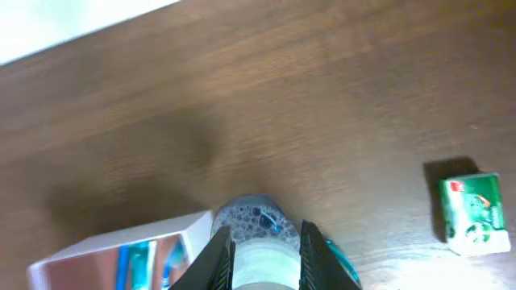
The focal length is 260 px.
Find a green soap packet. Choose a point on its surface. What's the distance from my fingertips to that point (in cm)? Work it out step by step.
Where the fingertips would meet: at (255, 240), depth ~ 9.5 cm
Green soap packet: at (477, 234), depth ~ 28.6 cm
Ahead = object depth - fingertip depth = 28.6 - 9.5 = 19.1 cm
Right of the fingertips ~ 24.6 cm
Down from the fingertips ~ 6.6 cm
Total distance = sqrt(ahead**2 + right**2 + down**2) = sqrt(19.1**2 + 24.6**2 + 6.6**2) = 31.8 cm
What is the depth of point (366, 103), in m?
0.333
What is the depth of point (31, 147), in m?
0.403
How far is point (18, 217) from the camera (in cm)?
40.5
